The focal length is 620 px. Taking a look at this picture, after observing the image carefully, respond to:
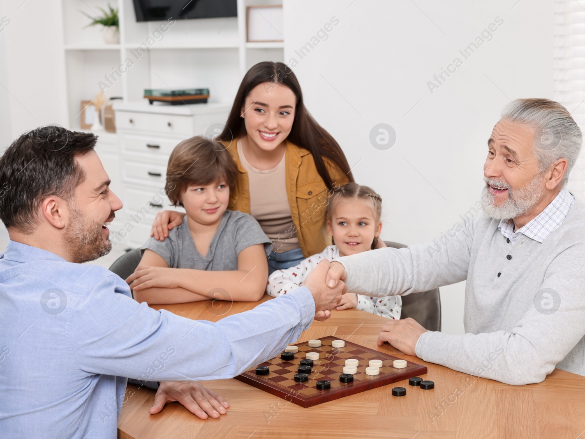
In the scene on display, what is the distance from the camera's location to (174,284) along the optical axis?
2.08 metres

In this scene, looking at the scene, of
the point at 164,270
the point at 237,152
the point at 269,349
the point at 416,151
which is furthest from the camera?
the point at 416,151

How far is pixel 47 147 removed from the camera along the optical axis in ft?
4.09

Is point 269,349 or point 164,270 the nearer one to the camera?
point 269,349

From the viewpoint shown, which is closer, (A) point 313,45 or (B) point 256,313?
(B) point 256,313

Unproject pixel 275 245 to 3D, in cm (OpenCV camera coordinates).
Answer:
(-7, 11, 257)

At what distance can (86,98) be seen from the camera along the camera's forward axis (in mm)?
6012

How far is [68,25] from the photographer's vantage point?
5747 mm

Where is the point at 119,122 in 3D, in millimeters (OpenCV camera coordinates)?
(-1376, -774, 5000)

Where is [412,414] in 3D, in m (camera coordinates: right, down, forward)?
(0.24, 0.40, 1.27)

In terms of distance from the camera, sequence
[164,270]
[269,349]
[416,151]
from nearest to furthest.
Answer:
1. [269,349]
2. [164,270]
3. [416,151]

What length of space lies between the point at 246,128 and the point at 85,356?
1499 millimetres

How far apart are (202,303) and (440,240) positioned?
0.81 metres

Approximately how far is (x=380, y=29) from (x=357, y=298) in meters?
1.82

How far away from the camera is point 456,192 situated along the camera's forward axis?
3206 mm

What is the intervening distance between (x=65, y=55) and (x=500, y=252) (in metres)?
5.05

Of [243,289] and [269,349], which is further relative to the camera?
[243,289]

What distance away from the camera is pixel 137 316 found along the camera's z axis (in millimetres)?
1172

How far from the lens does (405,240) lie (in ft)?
11.3

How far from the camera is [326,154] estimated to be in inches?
102

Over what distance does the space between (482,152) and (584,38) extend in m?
0.68

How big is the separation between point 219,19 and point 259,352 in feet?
13.4

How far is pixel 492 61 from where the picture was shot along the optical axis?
2999mm
